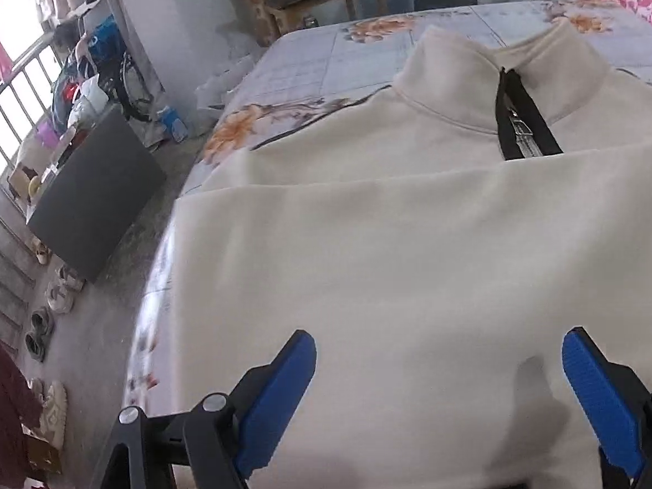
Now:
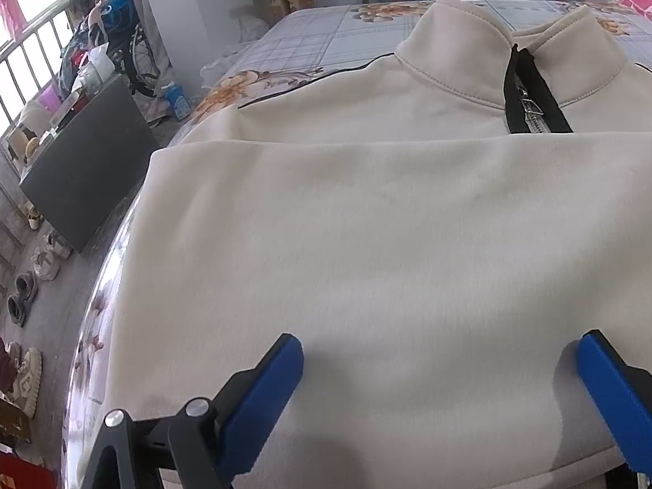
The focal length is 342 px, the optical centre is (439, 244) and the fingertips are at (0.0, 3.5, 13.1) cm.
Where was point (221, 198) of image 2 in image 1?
[254, 240]
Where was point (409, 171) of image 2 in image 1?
[418, 201]
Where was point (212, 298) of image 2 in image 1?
[261, 330]
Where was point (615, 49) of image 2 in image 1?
[597, 59]
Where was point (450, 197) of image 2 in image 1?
[454, 222]
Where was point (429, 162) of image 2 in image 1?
[435, 192]
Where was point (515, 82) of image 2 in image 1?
[505, 103]
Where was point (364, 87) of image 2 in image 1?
[368, 121]
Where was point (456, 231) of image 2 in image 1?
[463, 255]
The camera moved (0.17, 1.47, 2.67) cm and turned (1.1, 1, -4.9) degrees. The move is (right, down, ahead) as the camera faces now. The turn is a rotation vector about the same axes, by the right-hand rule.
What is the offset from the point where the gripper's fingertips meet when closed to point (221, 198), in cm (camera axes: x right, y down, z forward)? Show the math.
Match in image 1: (254, 240)
Lens distortion: too large to triangulate
Depth ~ 14.1 cm
Right of the camera ~ -10.7 cm
Down from the camera ~ -2.2 cm
From the fingertips = (right, down, depth) - fingertips = (-10.7, -2.2, 14.1) - (0.0, 3.5, 13.1) = (-10.7, -5.7, 1.0) cm
Would the fingertips close on that exact spot? no
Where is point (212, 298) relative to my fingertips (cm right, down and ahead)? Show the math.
Match in image 1: (261, 330)
Lens distortion: too large to triangulate
Depth ~ 11.2 cm
Right of the camera ~ -9.0 cm
Down from the camera ~ 2.1 cm
From the fingertips = (right, down, depth) - fingertips = (-9.0, 2.1, 11.2) - (0.0, 3.5, 13.1) = (-9.0, -1.4, -1.9) cm
Would the fingertips close on that exact spot? no
